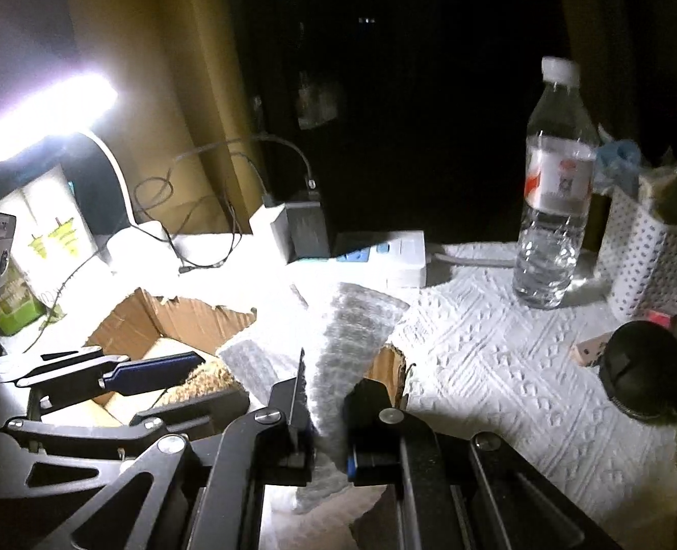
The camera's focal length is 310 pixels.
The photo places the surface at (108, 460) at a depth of 7.8 cm.
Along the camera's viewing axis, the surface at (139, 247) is 35.2 cm out.
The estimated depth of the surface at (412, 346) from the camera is 25.5 cm.
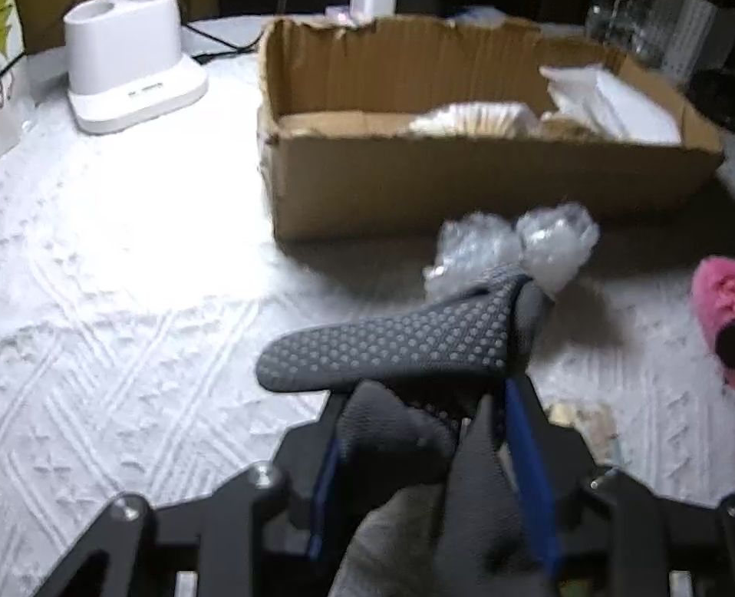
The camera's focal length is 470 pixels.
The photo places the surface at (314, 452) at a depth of 8.3 cm.
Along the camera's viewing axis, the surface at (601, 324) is 20.3 cm out.
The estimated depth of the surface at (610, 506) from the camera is 6.4 cm.
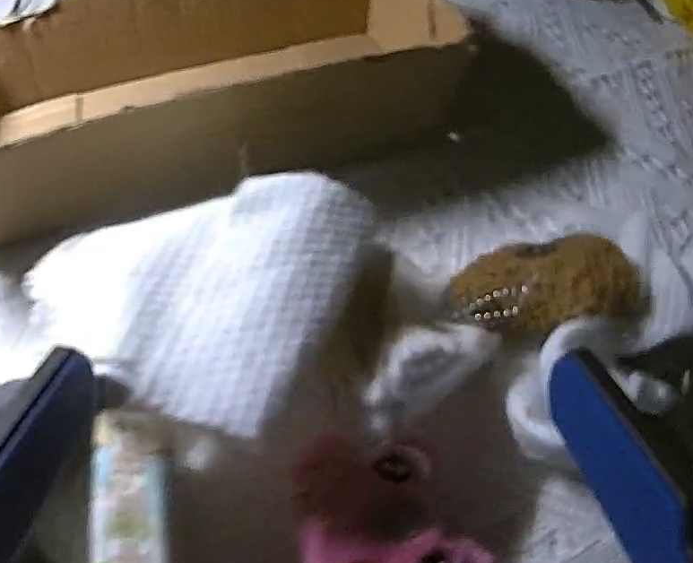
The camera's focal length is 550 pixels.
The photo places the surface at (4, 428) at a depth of 7.7 cm.
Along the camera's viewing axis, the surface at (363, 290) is 17.7 cm out.
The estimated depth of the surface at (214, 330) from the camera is 14.2 cm.
